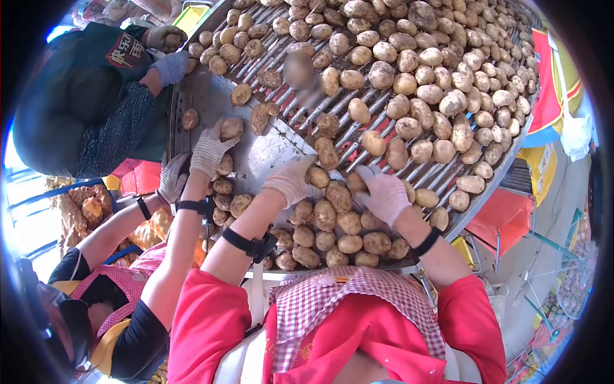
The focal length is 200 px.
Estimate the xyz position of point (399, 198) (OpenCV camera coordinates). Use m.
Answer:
(0.190, 0.003, 0.359)

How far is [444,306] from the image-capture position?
21.1 cm

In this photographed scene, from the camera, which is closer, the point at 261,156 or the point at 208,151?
the point at 208,151

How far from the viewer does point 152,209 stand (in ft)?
1.528

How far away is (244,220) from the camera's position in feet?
1.090

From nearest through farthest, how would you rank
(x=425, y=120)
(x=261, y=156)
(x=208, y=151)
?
(x=425, y=120) → (x=208, y=151) → (x=261, y=156)

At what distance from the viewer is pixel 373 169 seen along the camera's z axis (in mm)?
399

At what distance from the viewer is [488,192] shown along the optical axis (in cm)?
34.8

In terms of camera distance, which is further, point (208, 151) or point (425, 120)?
point (208, 151)

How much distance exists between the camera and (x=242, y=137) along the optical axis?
506 millimetres

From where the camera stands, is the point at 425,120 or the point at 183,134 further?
the point at 183,134

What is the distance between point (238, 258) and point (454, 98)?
0.568 meters

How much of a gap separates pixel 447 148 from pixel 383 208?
0.227 m

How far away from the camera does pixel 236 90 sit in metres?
0.417

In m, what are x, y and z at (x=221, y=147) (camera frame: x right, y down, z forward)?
(-0.203, -0.123, 0.440)

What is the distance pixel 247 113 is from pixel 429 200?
1.689 ft

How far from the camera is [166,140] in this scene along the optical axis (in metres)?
0.484

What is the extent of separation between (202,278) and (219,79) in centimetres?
51.6

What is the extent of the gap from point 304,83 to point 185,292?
0.478 metres

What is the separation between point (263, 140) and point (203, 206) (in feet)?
0.743

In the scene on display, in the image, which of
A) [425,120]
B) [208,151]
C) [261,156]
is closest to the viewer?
[425,120]

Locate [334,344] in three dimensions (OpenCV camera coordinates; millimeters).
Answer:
(32, 156, 163)

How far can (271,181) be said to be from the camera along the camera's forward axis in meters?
0.377
